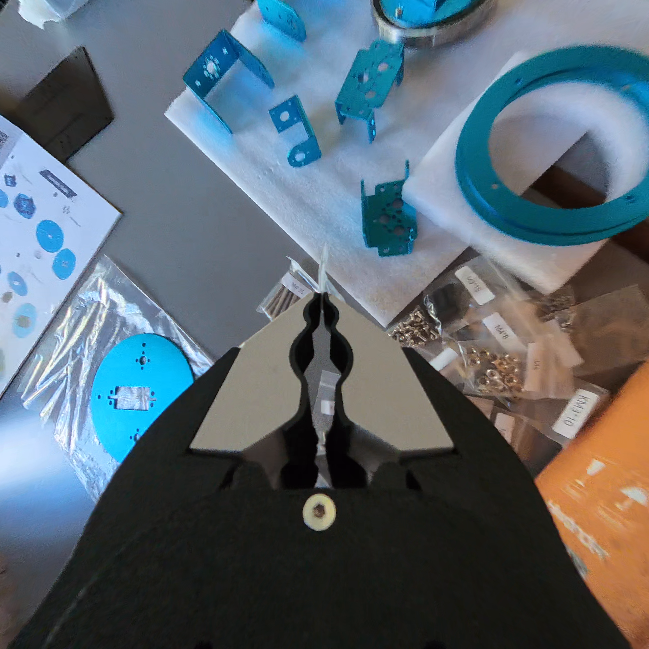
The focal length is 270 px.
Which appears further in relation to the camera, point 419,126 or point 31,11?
point 31,11

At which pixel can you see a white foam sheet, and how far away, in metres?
(316, 211), 0.224 metres

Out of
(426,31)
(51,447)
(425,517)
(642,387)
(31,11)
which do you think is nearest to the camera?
(425,517)

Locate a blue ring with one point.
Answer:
(548,224)

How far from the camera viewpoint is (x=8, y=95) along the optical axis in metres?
0.357

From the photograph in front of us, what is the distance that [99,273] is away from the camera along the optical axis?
0.919 ft

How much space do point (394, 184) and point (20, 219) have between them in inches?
16.84

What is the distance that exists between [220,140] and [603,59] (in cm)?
28.2

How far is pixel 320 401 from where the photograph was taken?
0.679 feet

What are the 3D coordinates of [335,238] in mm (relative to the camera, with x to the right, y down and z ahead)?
(9, -68, 217)

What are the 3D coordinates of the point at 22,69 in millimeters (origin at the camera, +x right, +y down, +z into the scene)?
(-395, -333, 356)

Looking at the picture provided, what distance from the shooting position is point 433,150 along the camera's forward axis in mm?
186

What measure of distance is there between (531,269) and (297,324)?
15.4 centimetres

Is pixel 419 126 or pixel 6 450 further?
pixel 6 450

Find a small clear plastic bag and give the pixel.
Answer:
(323, 267)

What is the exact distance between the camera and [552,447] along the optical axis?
0.166 m

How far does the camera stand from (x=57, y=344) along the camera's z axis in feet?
0.939

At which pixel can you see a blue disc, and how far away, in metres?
(165, 379), 0.246 metres

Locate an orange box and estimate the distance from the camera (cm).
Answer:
(597, 491), 12.5 cm

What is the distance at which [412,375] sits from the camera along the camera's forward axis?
84mm

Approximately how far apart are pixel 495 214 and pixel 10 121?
1.879 ft

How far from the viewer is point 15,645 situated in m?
0.039
